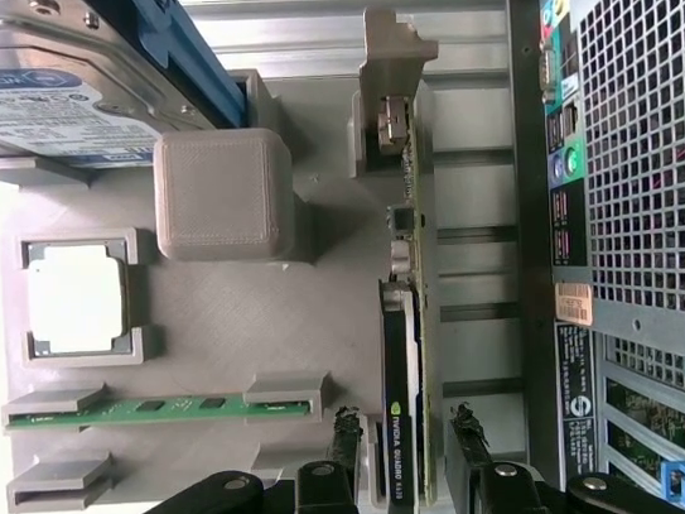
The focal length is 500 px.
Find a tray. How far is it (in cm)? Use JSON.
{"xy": [322, 302], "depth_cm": 25.1}
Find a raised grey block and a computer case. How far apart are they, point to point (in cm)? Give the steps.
Raised grey block: at (223, 192), depth ≈ 10.9 cm
Computer case: at (660, 163), depth ≈ 15.2 cm
Offset across the image ≈ 12.1 cm
Depth offset = 15.2 - 10.9 = 4.3 cm
Distance = √(offset across the image² + depth offset²) = √(12.1² + 4.3²) = 12.8 cm
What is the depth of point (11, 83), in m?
0.135
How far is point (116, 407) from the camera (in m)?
0.234
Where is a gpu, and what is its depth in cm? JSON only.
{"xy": [401, 344], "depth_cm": 17.6}
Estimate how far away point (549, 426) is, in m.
0.246
